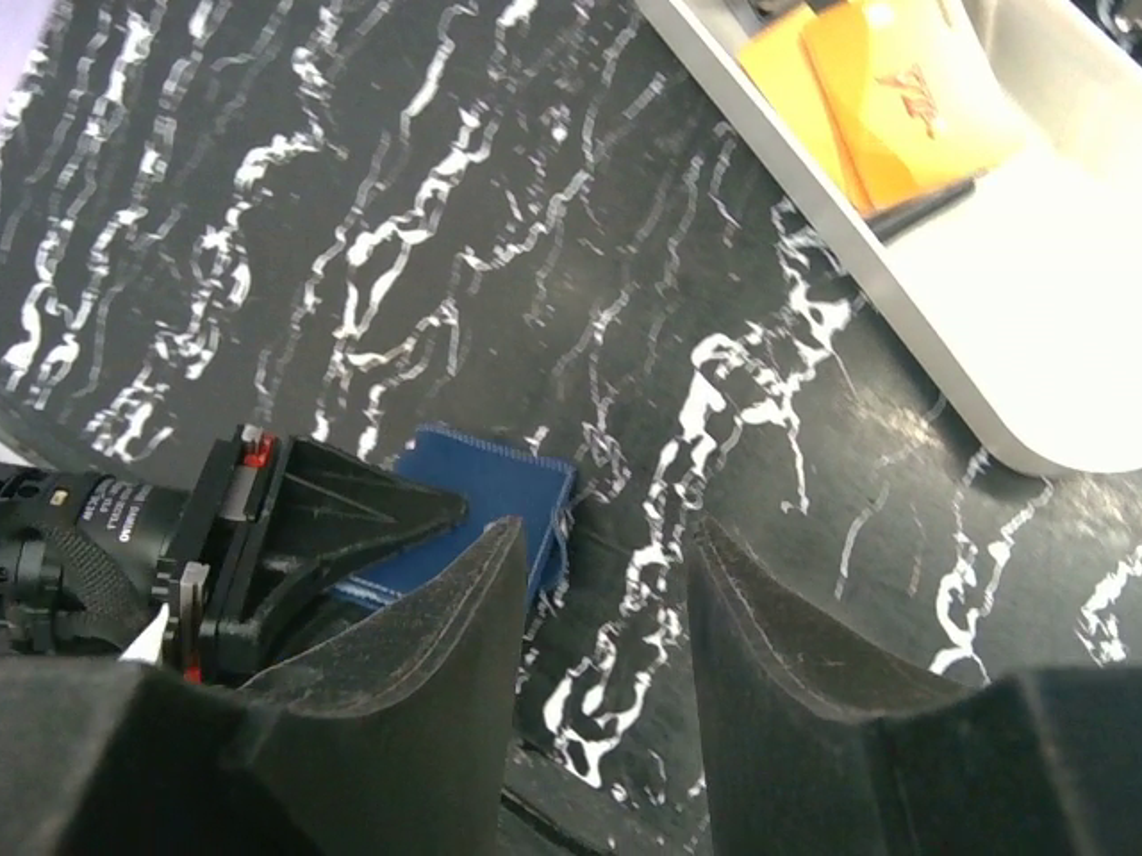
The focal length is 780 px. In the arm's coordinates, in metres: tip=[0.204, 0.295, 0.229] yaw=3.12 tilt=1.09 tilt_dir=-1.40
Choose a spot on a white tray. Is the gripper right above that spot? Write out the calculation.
White tray: pixel (1119, 298)
Going straight down, the gripper lands at: (760, 554)
Offset right in the image ≈ 0.150 m
Offset up in the image ≈ 0.098 m
Image right, in the arm's axes = (cos(yaw), sin(yaw)) = (cos(3.12), sin(3.12)) = (-1.000, 0.022)
Image up, in the arm's axes = (-sin(yaw), cos(yaw)) = (-0.022, -1.000)
Move = offset right × image right + offset up × image up = 0.150 × (-1.000, 0.022) + 0.098 × (-0.022, -1.000) = (-0.152, -0.095) m
Target = tip + move = (0.204, 0.295) + (-0.152, -0.095) = (0.052, 0.200) m
Length of the move = √((-0.152)² + (-0.095)²) = 0.179 m
Lined up (within 0.02 m)? 0.179 ≥ 0.02, so no
